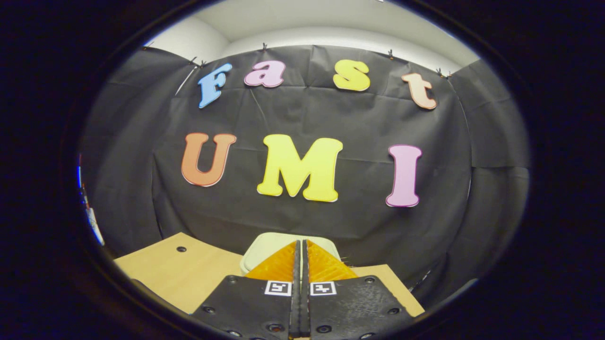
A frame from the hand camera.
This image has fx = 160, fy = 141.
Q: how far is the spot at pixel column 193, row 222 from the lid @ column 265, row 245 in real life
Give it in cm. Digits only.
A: 56.0
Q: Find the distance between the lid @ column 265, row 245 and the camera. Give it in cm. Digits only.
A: 32.2
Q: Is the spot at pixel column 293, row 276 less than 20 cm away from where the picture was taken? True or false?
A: True.
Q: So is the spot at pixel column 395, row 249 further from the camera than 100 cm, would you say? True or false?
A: False.
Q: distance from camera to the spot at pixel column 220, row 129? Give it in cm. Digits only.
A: 62.3
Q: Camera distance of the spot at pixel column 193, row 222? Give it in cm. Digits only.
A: 59.0
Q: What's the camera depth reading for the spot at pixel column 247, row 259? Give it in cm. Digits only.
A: 24.7
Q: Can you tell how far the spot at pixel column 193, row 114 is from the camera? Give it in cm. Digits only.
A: 60.8
